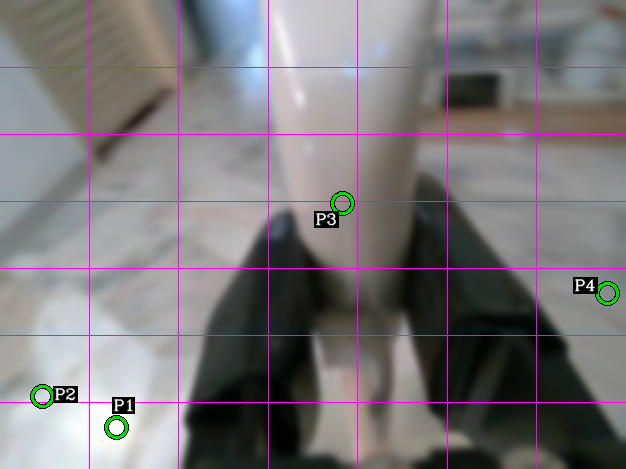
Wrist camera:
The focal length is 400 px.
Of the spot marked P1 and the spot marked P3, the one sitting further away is the spot marked P1.
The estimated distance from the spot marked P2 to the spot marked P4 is 50.8 inches.
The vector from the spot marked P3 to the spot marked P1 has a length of 39.1 inches.
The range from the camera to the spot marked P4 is 33.1 inches.
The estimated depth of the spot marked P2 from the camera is 36.6 inches.
